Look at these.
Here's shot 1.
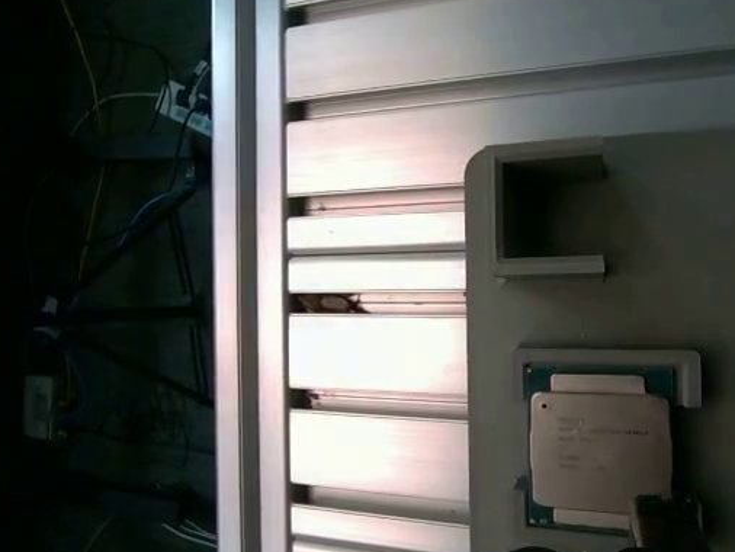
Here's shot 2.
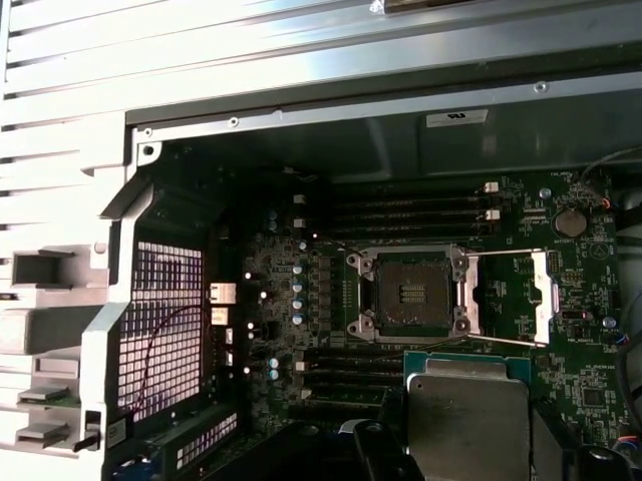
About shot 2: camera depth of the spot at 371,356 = 0.30 meters.
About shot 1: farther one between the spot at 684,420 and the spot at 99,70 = The spot at 99,70.
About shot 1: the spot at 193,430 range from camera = 1.34 meters.
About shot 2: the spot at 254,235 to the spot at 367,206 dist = 0.09 meters.
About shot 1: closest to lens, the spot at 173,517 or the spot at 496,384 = The spot at 496,384.
